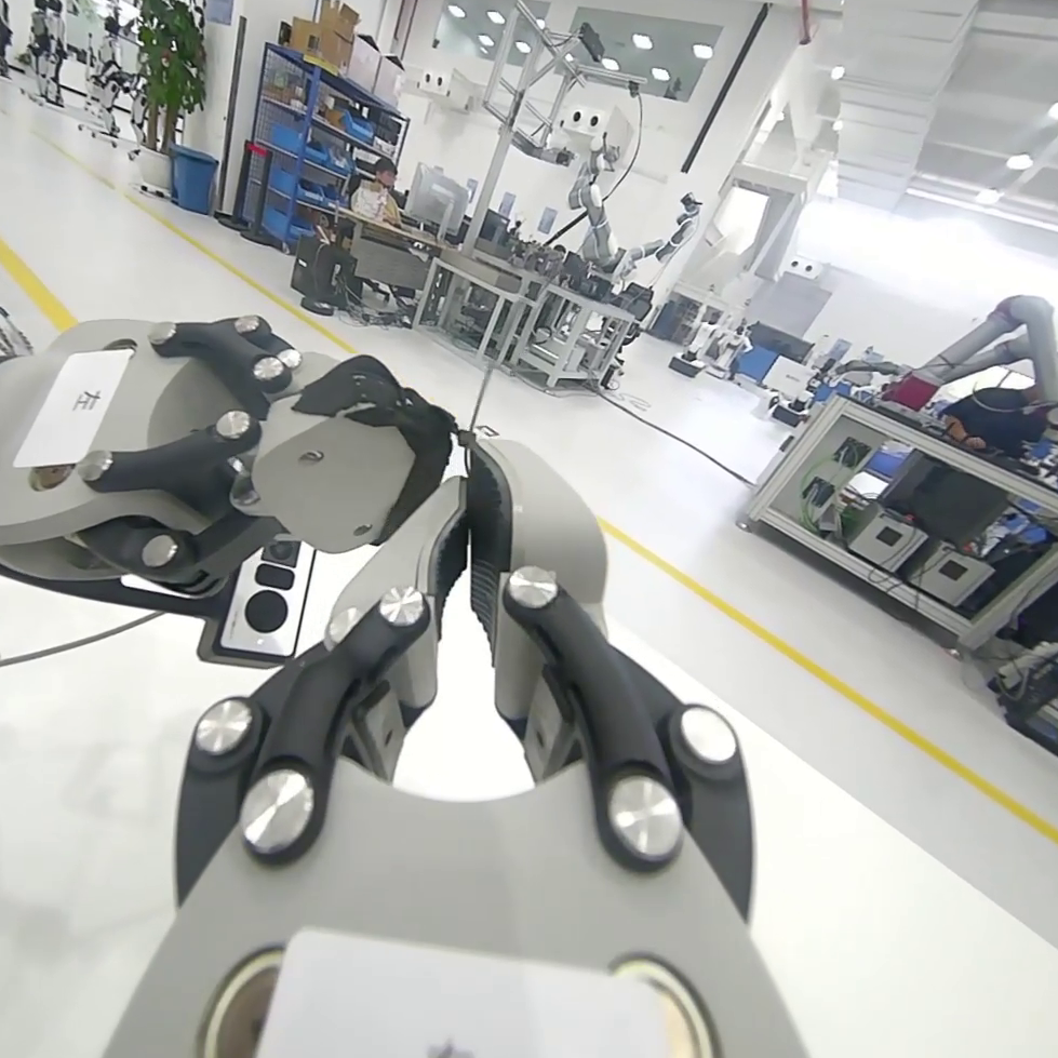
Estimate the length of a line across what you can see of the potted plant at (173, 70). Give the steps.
True size ≈ 52.4 cm
Edge pixels: (140, 72), (204, 70)
Apparent size = sqrt((204 - 140)^2 + (72 - 70)^2) = 64 px
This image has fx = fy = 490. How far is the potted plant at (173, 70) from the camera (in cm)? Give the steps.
Depth = focal length * true size / apparent size = 490 * 52.4 / 64 = 401.2 cm
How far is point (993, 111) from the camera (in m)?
4.177
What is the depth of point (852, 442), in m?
2.698
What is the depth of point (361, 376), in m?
0.112
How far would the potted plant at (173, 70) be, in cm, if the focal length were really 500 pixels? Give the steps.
Depth = focal length * true size / apparent size = 500 * 52.4 / 64 = 409.4 cm
